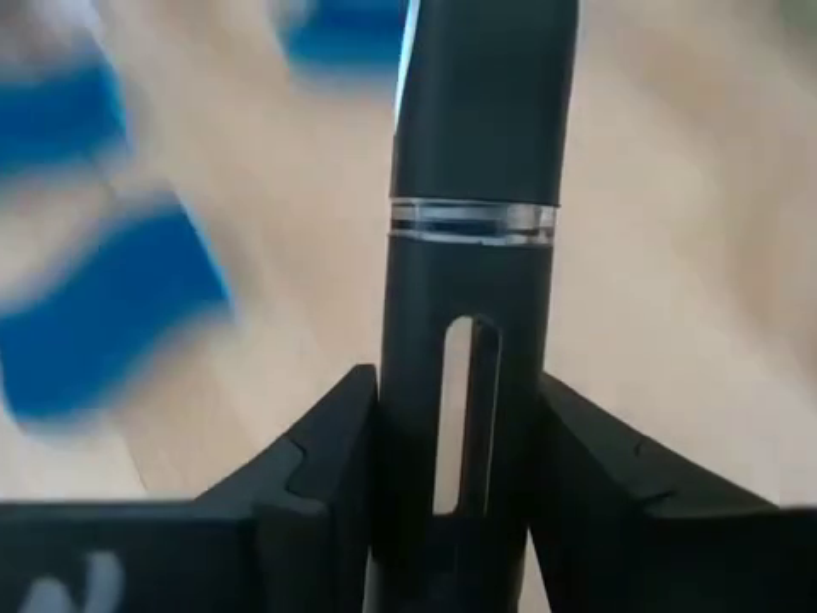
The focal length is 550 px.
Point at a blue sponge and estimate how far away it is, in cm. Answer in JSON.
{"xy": [75, 341], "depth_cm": 25.4}
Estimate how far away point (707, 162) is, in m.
0.243
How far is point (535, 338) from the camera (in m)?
0.077
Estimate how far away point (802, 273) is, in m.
0.218
